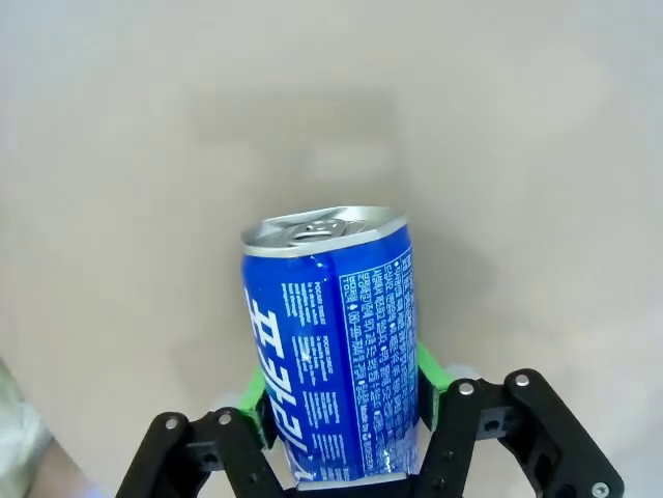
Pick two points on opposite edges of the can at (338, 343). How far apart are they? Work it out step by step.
Physical size ~ 4.6 cm
Endpoints: (258, 349), (415, 338)
Size in the image = sqrt((415 - 258)**2 + (349 - 338)**2) = 157 px
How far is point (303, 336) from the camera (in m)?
0.094
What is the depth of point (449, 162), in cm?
13.9
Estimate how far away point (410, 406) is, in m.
0.111
